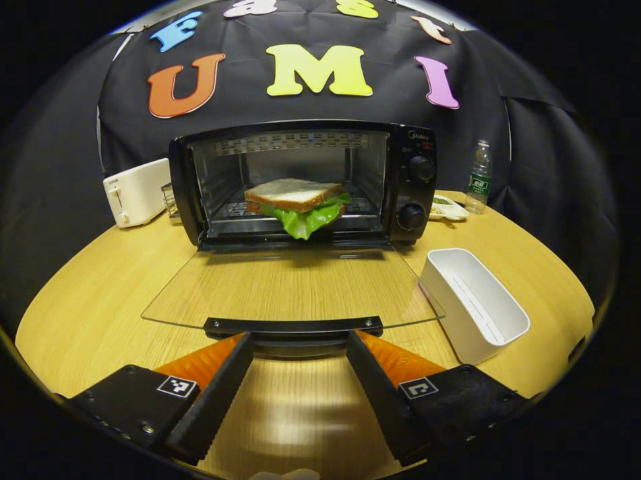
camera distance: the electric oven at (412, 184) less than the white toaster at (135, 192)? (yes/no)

yes

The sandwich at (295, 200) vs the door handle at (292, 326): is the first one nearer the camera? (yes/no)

no

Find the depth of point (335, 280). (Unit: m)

0.241m

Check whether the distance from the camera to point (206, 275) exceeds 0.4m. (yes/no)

no

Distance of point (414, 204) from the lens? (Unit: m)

0.244m

